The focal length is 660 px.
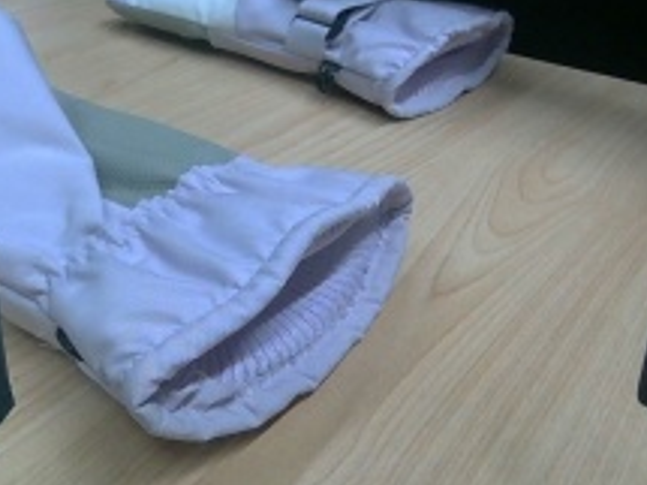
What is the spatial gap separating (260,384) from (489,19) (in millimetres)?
250

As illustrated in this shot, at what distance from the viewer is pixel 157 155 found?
22.8 centimetres

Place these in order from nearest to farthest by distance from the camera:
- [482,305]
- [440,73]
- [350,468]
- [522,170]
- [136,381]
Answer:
1. [136,381]
2. [350,468]
3. [482,305]
4. [522,170]
5. [440,73]

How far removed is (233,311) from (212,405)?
2.3 cm

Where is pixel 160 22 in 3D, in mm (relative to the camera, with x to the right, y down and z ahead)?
(-101, -137, 399)

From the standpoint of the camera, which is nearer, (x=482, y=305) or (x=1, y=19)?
(x=482, y=305)

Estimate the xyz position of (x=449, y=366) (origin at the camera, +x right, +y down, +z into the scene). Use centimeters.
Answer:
(3.5, 3.4, 18.5)

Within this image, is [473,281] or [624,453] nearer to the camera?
[624,453]

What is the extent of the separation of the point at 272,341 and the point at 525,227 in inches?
4.83

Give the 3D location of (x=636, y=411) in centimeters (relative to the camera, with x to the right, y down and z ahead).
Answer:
(8.0, 4.4, 17.6)

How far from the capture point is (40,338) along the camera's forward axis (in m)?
0.171

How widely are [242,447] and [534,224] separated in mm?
146

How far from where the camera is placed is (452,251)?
0.232 metres

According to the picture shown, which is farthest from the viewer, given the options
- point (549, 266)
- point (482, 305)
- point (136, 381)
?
point (549, 266)

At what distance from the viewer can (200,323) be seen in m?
0.144

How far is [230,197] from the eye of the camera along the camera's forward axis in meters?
0.185

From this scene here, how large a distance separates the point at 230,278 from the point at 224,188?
41mm

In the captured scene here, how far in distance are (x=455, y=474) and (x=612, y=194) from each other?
161mm

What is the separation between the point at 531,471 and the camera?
0.518 ft

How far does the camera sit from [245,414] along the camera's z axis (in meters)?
0.155

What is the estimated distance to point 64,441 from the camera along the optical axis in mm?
153

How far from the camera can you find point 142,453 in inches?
6.01

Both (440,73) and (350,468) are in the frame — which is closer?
(350,468)
